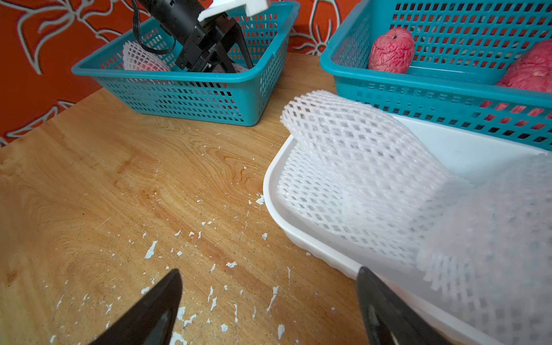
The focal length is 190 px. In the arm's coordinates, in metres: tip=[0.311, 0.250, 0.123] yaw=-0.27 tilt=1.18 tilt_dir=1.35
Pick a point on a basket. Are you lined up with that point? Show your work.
Basket: pixel (215, 97)
Spot straight below the gripper: (286, 310)
Offset right in the image: about -0.089 m
Offset up in the image: about 0.239 m
Image right, in the arm's axes = (cos(yaw), sin(yaw)) = (cos(-0.27), sin(-0.27)) = (0.964, -0.267)
Image up, in the arm's axes = (-sin(yaw), cos(yaw)) = (0.267, 0.964)
Move = offset right * image right + offset up * image up = -0.089 * (0.964, -0.267) + 0.239 * (0.267, 0.964) = (-0.022, 0.254) m
Goal = tip + move = (0.311, 0.250) + (-0.022, 0.254) = (0.289, 0.504) m
Length of the move = sqrt((-0.022)^2 + 0.254^2) = 0.255 m
Lined up (within 0.02 m)? 0.255 >= 0.02, so no
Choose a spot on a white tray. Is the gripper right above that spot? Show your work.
White tray: pixel (476, 155)
Spot straight below the gripper: (286, 310)
Offset right in the image: about 0.192 m
Offset up in the image: about 0.108 m
Image right, in the arm's axes = (cos(yaw), sin(yaw)) = (cos(-0.27), sin(-0.27)) = (0.964, -0.267)
Image up, in the arm's axes = (-sin(yaw), cos(yaw)) = (0.267, 0.964)
Move = offset right * image right + offset up * image up = 0.192 * (0.964, -0.267) + 0.108 * (0.267, 0.964) = (0.214, 0.053) m
Goal = tip + move = (0.311, 0.250) + (0.214, 0.053) = (0.525, 0.303) m
Length of the move = sqrt(0.214^2 + 0.053^2) = 0.220 m
Lined up (within 0.02 m)? 0.220 >= 0.02, so no
